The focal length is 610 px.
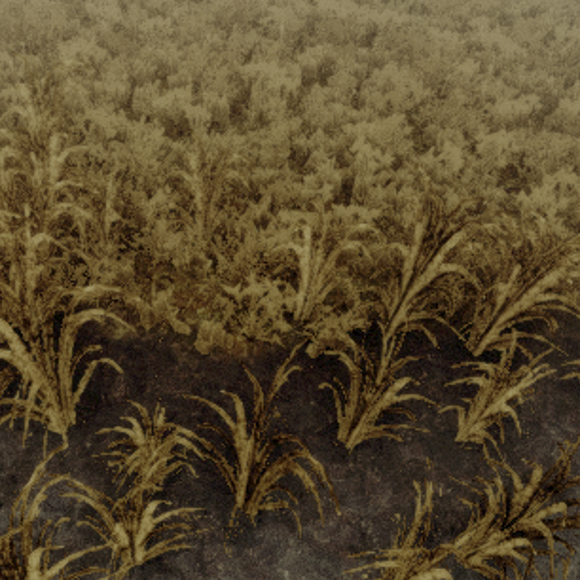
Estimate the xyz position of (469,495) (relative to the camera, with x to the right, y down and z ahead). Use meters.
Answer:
(1.38, 1.57, 5.37)

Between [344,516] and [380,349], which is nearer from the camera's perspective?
[344,516]

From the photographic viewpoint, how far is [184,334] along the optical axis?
5776mm

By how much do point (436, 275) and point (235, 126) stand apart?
388 cm

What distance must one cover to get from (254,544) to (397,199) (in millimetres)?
3863

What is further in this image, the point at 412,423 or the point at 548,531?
the point at 412,423

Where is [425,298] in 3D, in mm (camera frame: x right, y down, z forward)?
(1212, 28, 5858)

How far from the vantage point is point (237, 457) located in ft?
14.2

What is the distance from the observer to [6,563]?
119 inches

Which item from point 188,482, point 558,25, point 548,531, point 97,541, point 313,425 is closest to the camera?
point 548,531

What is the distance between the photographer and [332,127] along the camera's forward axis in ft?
25.6

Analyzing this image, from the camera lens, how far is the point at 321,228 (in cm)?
503

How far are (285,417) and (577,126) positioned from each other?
587 centimetres

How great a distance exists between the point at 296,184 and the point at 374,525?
11.3ft

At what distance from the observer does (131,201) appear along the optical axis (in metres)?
6.24

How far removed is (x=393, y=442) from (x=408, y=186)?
303cm

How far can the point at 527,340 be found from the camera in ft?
21.0

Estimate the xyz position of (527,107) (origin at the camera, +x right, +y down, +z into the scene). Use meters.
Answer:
(3.09, -2.45, 8.08)

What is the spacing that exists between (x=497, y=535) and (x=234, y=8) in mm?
7710

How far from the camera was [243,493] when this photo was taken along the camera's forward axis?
4.71m

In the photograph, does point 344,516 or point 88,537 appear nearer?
point 88,537

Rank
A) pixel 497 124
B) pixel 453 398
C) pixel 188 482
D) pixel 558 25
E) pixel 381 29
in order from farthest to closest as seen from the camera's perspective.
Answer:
pixel 558 25, pixel 381 29, pixel 497 124, pixel 453 398, pixel 188 482

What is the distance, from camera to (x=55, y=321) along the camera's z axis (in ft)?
18.5
